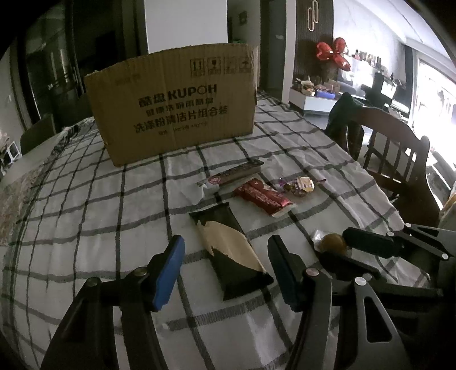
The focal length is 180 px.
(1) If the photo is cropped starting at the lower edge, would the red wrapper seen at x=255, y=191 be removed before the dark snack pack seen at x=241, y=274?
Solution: No
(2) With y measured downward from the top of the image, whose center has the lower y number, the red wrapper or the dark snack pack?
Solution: The red wrapper
